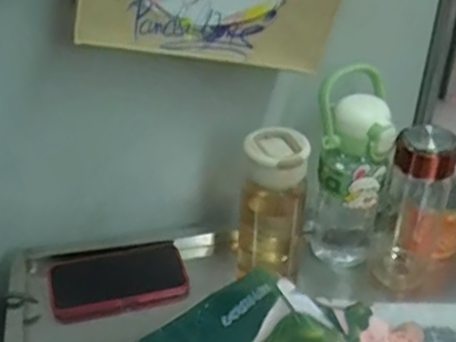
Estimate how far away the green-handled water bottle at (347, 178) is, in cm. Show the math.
Edge pixels: (361, 63), (346, 268)
Real size ≈ 24.8 cm
Size in pixels = √((361 − 346)² + (268 − 63)²) = 206 px
Focal length ≈ 640 px
Depth = focal length × real size / size in pixels = 640 × 24.8 / 206 = 77.0 cm
